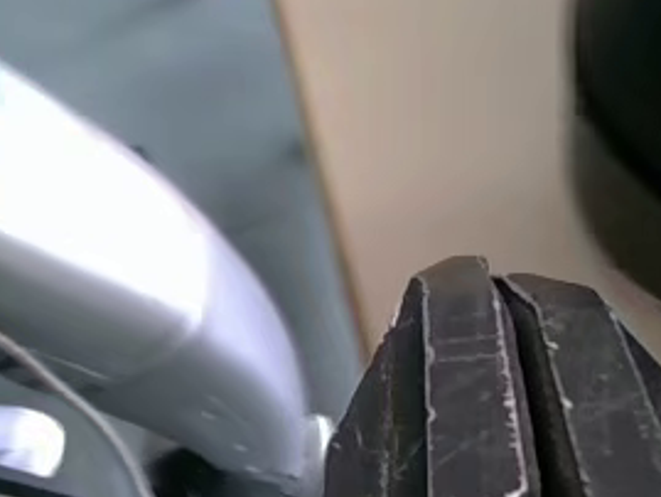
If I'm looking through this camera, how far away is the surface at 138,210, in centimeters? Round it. About 41 cm from the camera.
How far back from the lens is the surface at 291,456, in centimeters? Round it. Approximately 56 cm.
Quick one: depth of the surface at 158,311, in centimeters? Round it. Approximately 41 cm.
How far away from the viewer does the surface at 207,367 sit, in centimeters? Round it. Depth: 44 cm.
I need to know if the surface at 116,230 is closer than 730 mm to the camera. yes
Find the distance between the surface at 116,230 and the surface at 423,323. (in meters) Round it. I get 0.33 m.
